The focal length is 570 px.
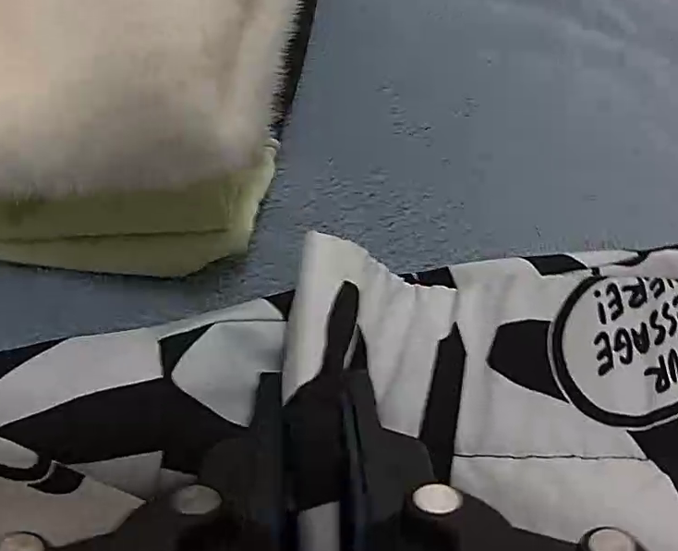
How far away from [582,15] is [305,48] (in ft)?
0.550

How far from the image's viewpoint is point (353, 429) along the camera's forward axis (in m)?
0.100

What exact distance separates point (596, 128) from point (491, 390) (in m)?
0.135

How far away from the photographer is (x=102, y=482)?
0.314 ft

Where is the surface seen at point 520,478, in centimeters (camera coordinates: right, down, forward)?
(3.9, 4.3, 11.3)

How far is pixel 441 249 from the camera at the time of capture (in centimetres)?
16.0

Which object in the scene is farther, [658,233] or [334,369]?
[658,233]

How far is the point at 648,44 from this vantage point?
266 millimetres

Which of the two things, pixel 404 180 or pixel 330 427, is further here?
pixel 404 180

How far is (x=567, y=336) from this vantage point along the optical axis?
131mm

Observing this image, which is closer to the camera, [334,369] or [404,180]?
[334,369]

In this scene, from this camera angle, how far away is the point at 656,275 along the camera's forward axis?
0.451 feet

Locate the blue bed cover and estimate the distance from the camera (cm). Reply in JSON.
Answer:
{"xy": [578, 66], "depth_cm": 23.4}

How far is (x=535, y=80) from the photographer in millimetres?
219

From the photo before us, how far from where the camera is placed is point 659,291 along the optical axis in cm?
13.5

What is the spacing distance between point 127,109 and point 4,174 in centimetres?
3.4

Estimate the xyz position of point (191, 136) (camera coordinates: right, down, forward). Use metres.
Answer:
(-0.029, -0.028, 0.108)

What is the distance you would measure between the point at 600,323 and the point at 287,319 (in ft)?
0.253
